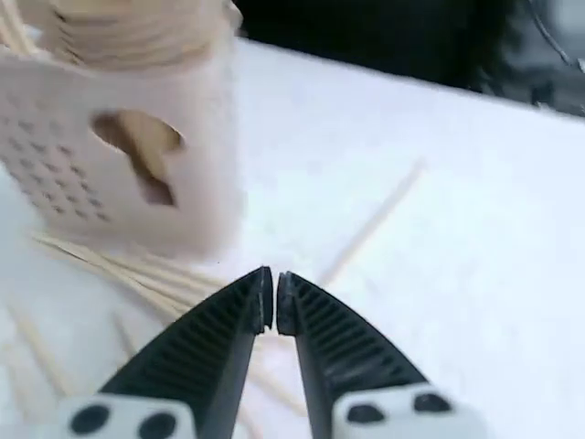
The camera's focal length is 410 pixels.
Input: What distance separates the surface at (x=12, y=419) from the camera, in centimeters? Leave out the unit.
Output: 22
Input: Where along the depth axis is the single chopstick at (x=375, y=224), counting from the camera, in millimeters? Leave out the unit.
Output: 313
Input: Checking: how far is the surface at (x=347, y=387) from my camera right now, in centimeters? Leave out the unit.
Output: 8
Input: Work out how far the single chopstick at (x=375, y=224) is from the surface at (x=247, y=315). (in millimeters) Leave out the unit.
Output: 215
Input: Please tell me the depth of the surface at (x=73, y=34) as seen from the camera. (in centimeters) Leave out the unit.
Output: 17
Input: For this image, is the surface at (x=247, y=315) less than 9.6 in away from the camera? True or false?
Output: True
